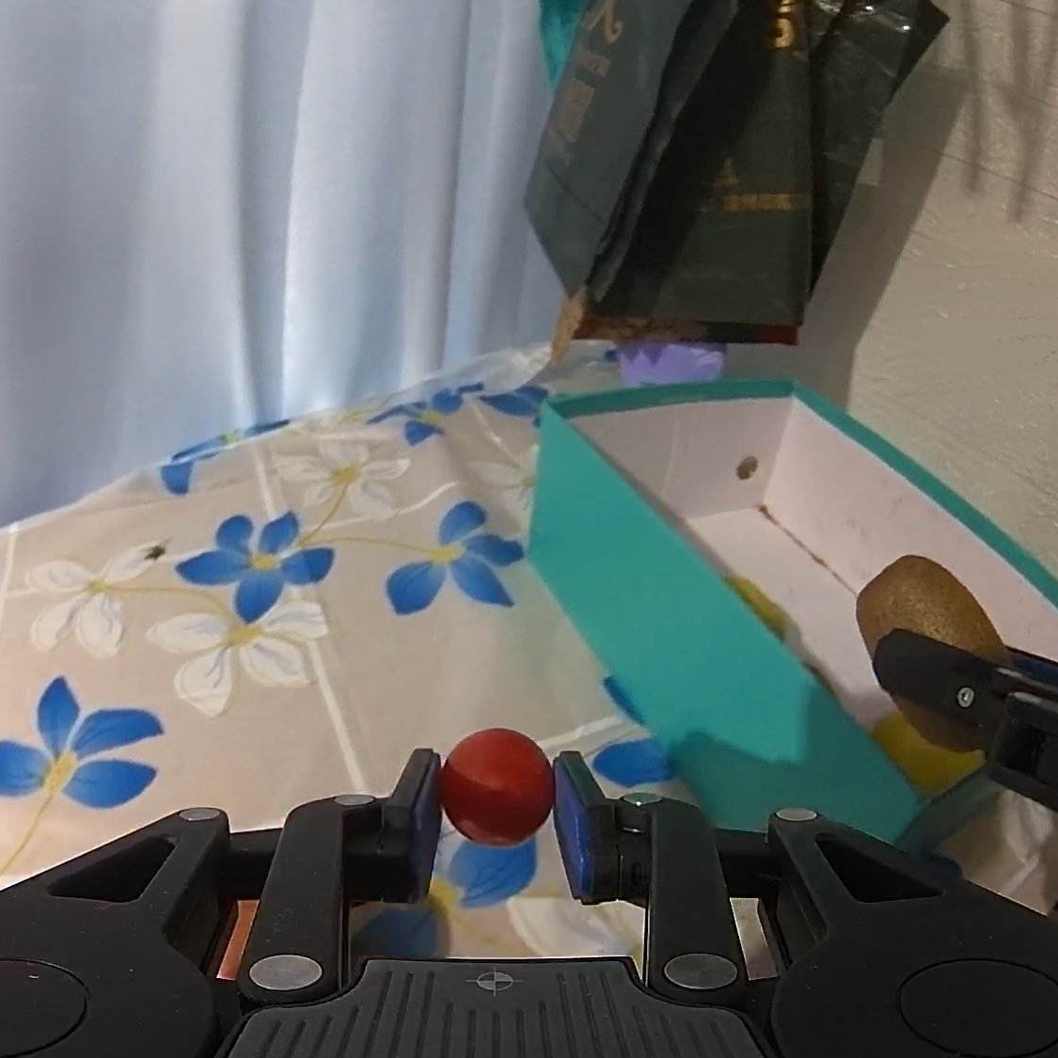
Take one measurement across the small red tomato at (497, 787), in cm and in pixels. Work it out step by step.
Physical size: about 2.4 cm
Edge pixels: (497, 728), (497, 845)
Apparent size = 845 - 728 = 117 px
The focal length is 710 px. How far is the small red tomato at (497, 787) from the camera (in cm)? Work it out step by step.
Depth = focal length * physical size / apparent size = 710 * 2.4 / 117 = 14.6 cm
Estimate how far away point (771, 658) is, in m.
0.25
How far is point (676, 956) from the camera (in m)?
0.06
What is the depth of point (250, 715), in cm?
34.4
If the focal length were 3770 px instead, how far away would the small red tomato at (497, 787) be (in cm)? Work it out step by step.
Depth = focal length * physical size / apparent size = 3770 * 2.4 / 117 = 77.3 cm
